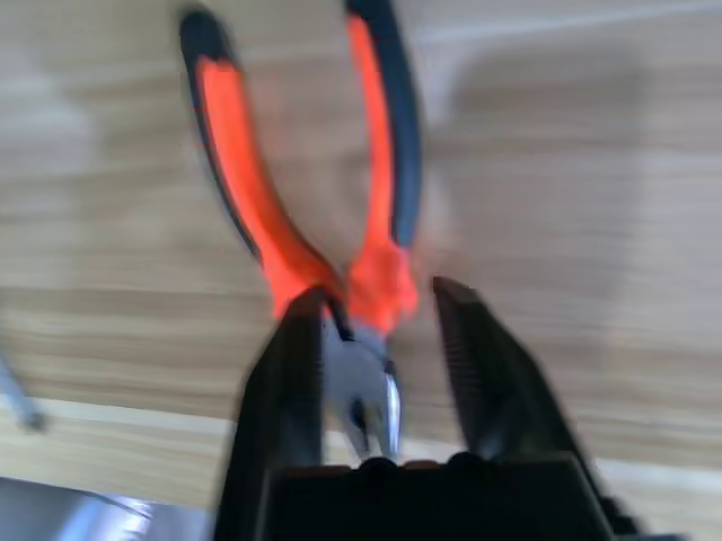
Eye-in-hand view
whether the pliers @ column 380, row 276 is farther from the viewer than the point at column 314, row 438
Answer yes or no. yes
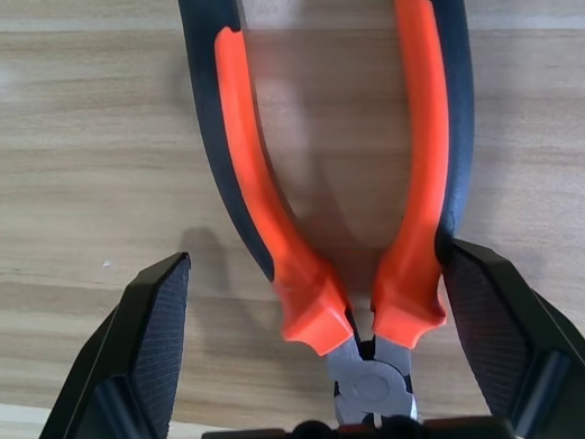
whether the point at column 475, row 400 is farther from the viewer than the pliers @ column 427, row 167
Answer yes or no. yes
